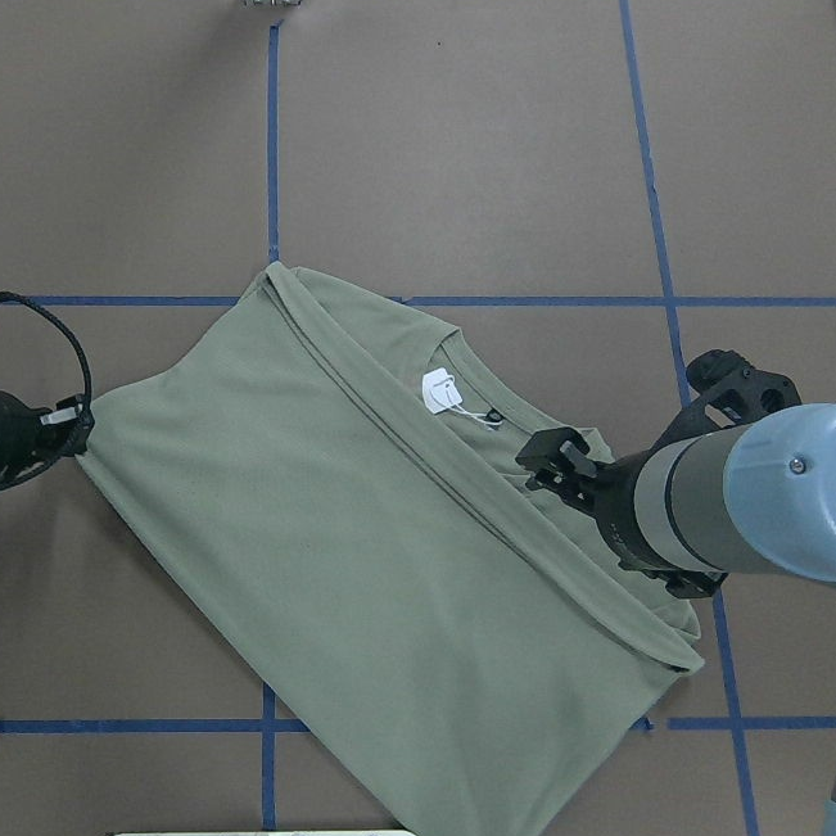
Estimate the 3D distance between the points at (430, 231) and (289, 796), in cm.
55.8
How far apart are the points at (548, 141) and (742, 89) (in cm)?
23.0
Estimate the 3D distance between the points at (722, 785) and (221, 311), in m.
0.608
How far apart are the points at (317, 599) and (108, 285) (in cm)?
37.5
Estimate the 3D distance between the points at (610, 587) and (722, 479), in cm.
39.9
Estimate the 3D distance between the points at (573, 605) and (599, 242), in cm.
38.1
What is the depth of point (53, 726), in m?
0.756
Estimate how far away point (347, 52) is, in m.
1.018
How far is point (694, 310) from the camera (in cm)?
89.7
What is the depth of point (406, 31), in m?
1.024
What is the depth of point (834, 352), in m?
0.889
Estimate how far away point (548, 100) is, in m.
0.989
